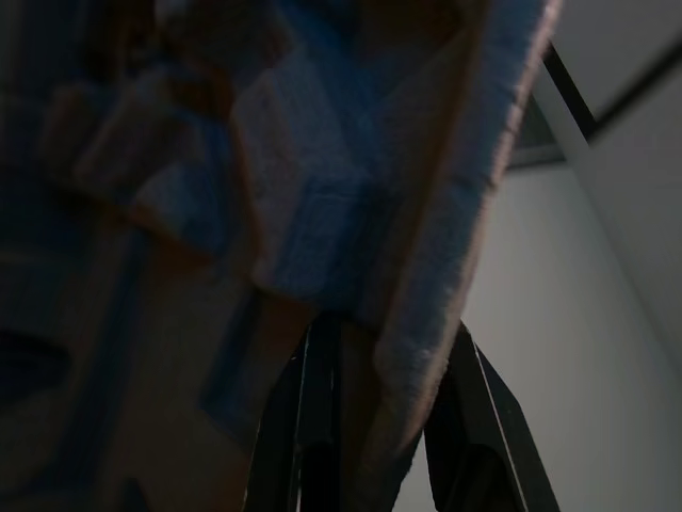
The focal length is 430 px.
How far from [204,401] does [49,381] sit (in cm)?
7.0

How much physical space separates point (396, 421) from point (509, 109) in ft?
0.170

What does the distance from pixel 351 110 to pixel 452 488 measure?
7.6 centimetres

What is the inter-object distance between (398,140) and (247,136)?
3.6 cm

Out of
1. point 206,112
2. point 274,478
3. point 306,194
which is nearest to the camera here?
point 274,478

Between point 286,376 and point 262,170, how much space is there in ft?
0.150

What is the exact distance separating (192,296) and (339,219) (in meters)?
0.062

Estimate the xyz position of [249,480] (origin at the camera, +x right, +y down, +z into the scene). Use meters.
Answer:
(-0.013, 0.034, 0.063)

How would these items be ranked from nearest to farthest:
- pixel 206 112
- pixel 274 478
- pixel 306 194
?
pixel 274 478, pixel 306 194, pixel 206 112

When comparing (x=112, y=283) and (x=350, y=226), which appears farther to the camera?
(x=112, y=283)

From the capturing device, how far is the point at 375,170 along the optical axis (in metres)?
0.091

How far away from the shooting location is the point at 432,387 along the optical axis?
0.228 feet

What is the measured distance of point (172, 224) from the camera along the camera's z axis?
0.124 meters

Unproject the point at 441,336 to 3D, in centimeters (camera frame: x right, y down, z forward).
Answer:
(1.6, 1.3, 6.8)

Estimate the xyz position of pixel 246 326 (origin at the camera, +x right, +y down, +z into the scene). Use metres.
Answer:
(-0.025, 0.020, 0.114)

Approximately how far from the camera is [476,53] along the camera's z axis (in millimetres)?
67

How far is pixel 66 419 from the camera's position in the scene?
13.9cm

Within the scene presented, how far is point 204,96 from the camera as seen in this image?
0.129 meters

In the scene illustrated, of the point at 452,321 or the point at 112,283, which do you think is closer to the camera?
the point at 452,321

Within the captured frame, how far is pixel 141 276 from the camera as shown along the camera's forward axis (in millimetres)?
139

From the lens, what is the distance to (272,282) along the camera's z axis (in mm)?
91

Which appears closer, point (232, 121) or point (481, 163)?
point (481, 163)

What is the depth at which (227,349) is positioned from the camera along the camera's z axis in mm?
116
